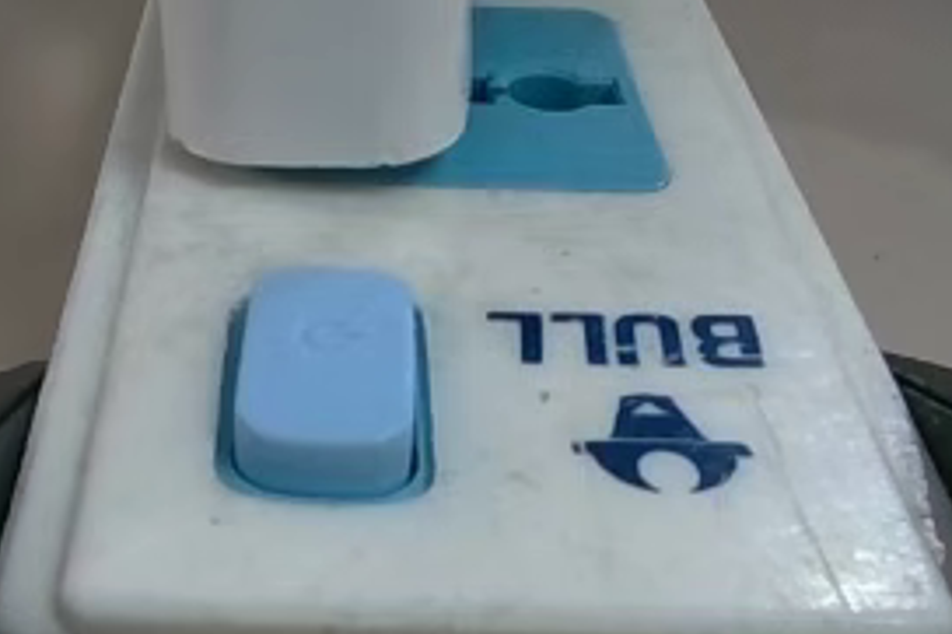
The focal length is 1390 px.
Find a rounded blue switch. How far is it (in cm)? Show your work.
Pixel: (330, 334)
Edges: (232, 385), (418, 385)
Span in the image = 418 - 232 = 186 px
Real span ≈ 1.1 cm
Distance from the camera = focal length × real span / span in the image = 1390 × 1.1 / 186 = 8.2 cm
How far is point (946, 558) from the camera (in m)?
0.078
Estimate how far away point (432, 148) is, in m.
0.107
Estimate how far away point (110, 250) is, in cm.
10.1
